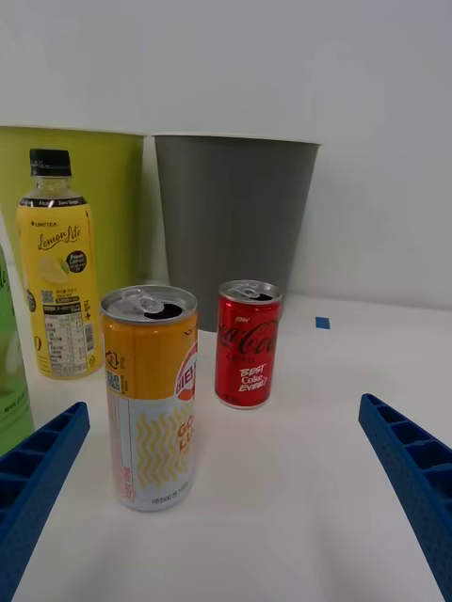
**Question:** width of the orange can seen at 152,395?
**Answer:** 51 millimeters

**Question:** Next: overall length of the orange can seen at 152,395.
**Answer:** 141 millimeters

